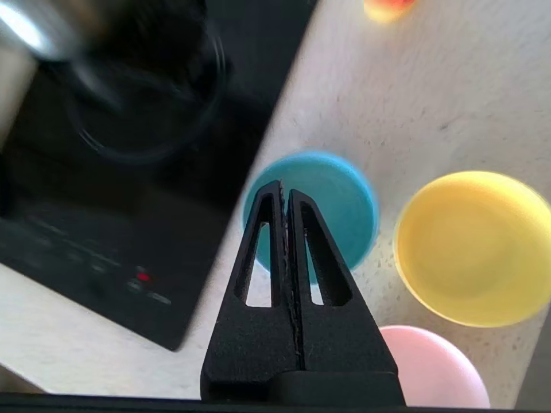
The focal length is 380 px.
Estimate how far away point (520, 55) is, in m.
0.339
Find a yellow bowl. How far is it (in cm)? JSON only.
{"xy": [480, 246], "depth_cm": 32.5}
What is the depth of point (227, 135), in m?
0.372
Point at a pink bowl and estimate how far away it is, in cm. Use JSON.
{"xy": [437, 367], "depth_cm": 30.7}
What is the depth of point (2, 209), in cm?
40.5
